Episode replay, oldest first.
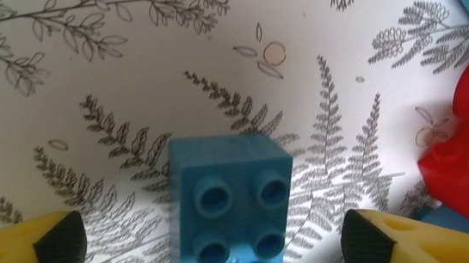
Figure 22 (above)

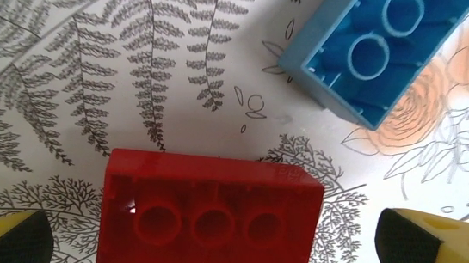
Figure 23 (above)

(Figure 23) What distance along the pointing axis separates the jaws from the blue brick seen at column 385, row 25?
about 2.6 centimetres
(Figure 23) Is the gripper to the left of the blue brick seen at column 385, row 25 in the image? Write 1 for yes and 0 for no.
1
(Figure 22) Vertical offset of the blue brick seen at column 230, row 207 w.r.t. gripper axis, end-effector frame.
1.0 centimetres up
